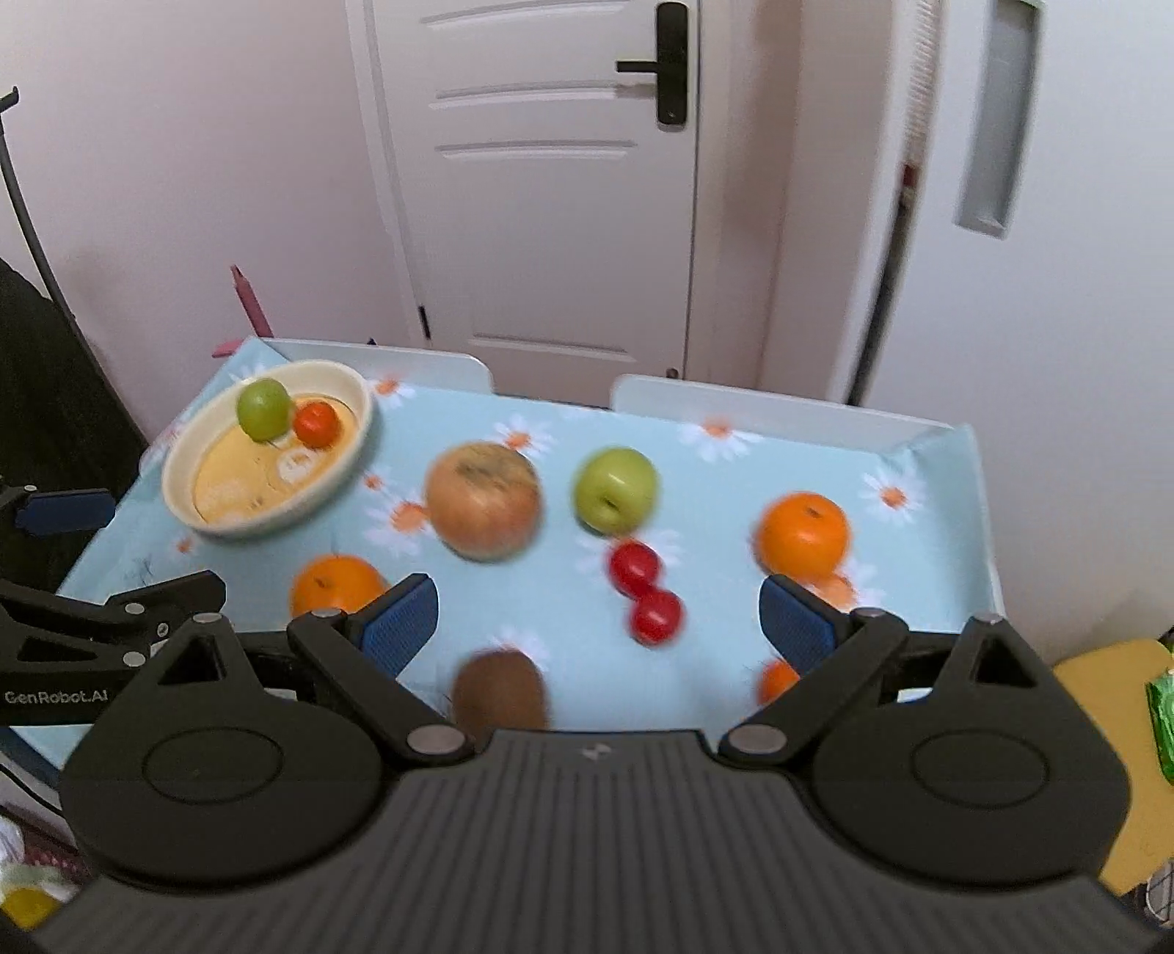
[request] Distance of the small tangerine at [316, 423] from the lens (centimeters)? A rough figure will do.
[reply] 40
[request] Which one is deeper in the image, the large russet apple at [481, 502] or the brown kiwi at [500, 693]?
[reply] large russet apple
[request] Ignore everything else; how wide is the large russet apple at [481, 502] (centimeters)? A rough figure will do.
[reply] 7
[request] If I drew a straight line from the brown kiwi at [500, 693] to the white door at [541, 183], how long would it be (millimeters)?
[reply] 1194
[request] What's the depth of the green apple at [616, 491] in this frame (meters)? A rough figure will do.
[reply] 0.32
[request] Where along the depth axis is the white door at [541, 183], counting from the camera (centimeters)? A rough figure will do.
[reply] 117
